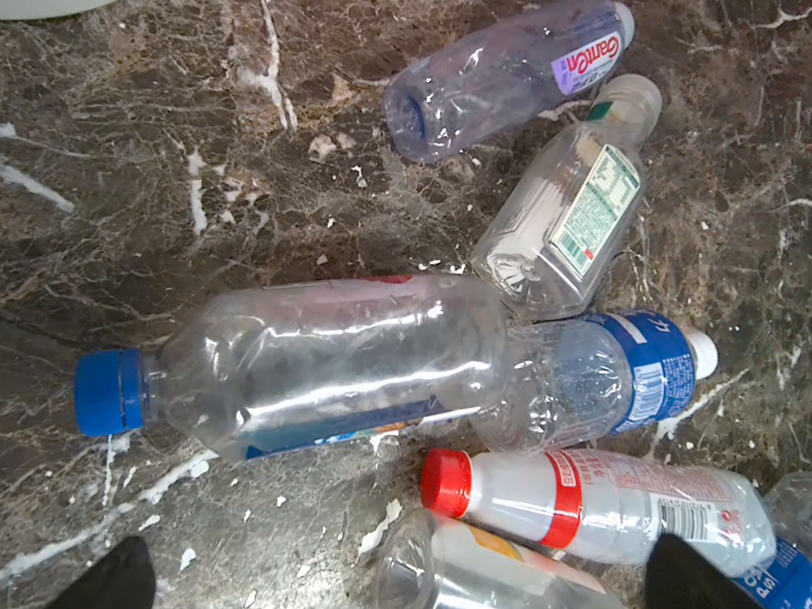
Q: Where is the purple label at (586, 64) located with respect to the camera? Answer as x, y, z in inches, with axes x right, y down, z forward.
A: (4.5, -4.6, 11.8)
